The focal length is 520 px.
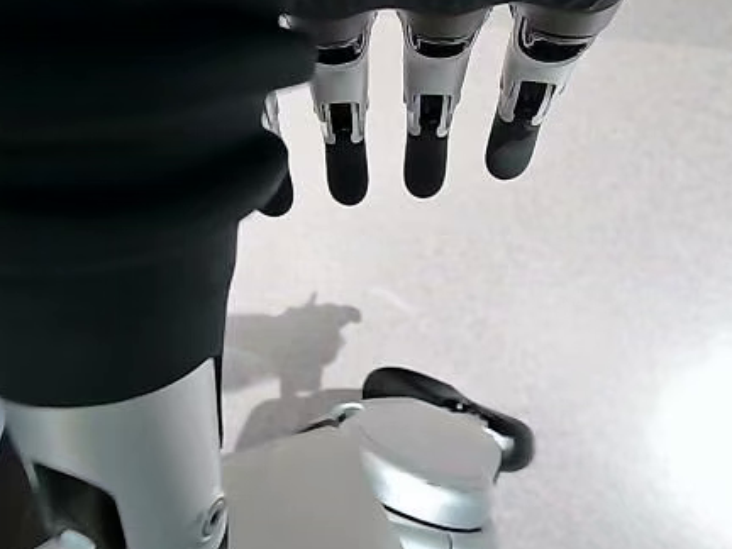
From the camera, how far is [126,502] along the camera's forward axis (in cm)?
6.3

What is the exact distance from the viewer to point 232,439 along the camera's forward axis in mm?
732

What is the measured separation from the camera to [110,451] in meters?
0.060

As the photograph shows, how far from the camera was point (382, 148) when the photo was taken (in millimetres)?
787

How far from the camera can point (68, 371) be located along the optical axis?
5.4 centimetres

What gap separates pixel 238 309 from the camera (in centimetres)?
79.2

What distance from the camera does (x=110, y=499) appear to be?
63mm

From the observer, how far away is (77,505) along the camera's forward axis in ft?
0.206

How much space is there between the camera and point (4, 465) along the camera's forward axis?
640 mm

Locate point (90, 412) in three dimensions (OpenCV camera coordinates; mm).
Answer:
(-29, 15, 57)
